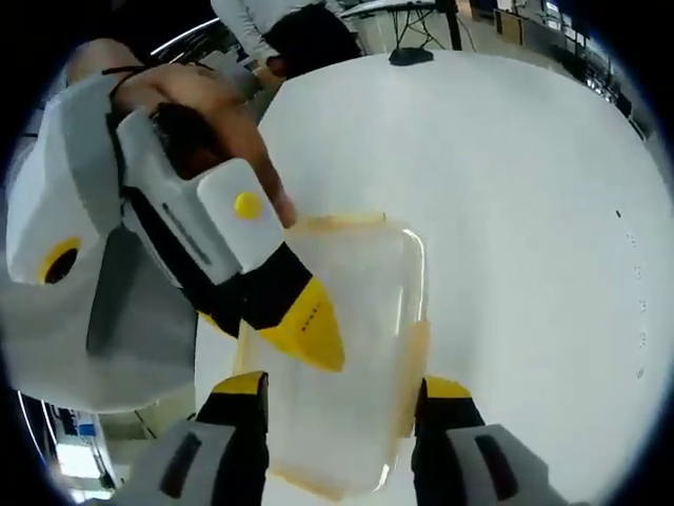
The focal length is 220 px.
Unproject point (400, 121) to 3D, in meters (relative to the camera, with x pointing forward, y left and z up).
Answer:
(0.240, -0.083, 0.197)

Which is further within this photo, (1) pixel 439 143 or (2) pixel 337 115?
(2) pixel 337 115

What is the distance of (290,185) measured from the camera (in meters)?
0.267

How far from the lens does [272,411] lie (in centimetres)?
18.3

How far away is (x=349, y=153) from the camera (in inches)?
9.82

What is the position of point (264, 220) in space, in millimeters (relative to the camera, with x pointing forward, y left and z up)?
(62, 22, 14)

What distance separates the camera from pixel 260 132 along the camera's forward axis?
35.4cm

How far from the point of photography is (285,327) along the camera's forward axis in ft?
0.246

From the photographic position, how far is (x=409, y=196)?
0.205 meters

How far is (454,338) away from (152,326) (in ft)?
1.211

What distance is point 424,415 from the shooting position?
2.65 inches

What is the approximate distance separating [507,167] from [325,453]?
347 millimetres

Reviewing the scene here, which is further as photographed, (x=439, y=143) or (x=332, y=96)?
(x=332, y=96)

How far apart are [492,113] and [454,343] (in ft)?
1.016

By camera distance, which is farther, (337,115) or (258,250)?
(337,115)

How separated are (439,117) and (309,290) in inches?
11.53

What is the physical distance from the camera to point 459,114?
0.213m
